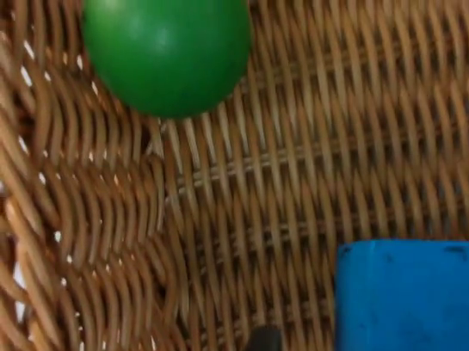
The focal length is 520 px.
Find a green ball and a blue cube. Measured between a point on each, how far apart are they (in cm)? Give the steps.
Green ball: pixel (168, 52), depth ≈ 12.9 cm
Blue cube: pixel (442, 327), depth ≈ 11.2 cm
Difference across the image ≈ 8.9 cm
Depth difference = 12.9 - 11.2 = 1.7 cm
Total distance = √(difference across the image² + depth difference²) = √(8.9² + 1.7²) = 9.1 cm
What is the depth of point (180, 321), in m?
0.162
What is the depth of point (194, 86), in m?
0.136
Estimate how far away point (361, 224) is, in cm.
16.5
